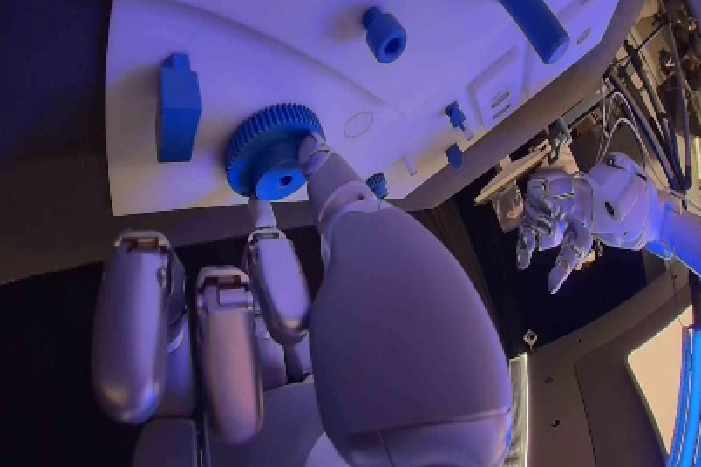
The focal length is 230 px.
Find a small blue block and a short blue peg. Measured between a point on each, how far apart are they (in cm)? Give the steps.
Small blue block: pixel (178, 107), depth: about 5.6 cm
Short blue peg: pixel (382, 35), depth: about 6.5 cm
Gap across the image: about 6.6 cm
Depth gap = 6.5 - 5.6 = 0.9 cm
Distance = sqrt(gap across the image^2 + depth gap^2) = sqrt(6.6^2 + 0.9^2) = 6.7 cm
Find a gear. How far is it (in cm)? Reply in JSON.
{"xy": [272, 150], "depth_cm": 11.5}
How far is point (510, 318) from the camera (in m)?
2.181
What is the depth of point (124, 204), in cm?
10.6
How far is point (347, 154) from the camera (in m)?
0.180
